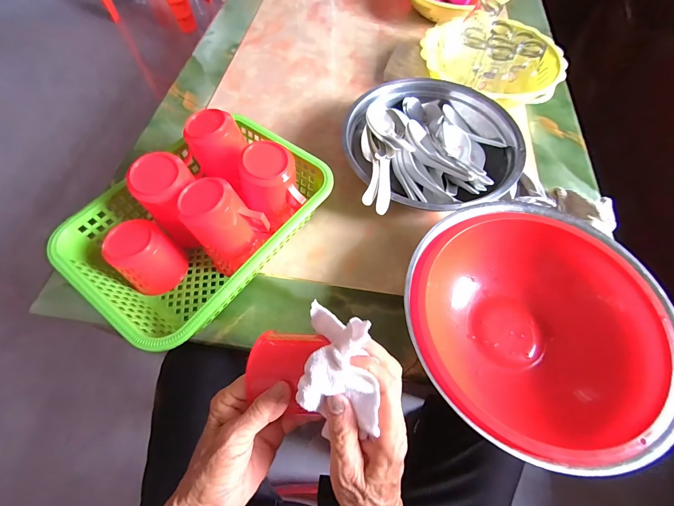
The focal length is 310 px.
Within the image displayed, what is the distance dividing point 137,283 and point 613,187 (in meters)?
1.419

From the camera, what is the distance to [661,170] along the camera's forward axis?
888 mm

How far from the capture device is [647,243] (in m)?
0.930

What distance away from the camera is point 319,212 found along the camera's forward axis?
480 millimetres

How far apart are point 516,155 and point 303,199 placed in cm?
31.1

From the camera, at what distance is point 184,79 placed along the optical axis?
62.6cm

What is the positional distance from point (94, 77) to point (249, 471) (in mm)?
1778

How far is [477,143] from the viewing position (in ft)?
1.617

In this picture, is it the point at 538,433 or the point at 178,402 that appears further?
the point at 178,402

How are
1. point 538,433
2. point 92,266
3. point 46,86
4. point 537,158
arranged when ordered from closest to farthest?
point 538,433 → point 92,266 → point 537,158 → point 46,86

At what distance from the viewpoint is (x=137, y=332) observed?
1.019 feet

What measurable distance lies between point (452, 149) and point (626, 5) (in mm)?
1163

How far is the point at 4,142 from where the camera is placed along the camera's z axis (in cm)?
118.7

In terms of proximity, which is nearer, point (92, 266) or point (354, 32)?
point (92, 266)

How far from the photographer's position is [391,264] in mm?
428

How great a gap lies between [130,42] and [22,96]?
30.92 inches

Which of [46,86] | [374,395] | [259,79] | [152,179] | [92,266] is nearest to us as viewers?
[374,395]

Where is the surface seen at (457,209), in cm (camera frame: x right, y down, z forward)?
(15.3, -5.5, 39.5)

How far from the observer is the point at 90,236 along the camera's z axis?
391mm

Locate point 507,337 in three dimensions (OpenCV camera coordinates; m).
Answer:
(0.208, 0.103, 0.381)

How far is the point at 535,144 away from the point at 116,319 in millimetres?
667

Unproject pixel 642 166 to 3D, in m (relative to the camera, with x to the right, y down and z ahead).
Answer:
(0.933, -0.264, 0.954)
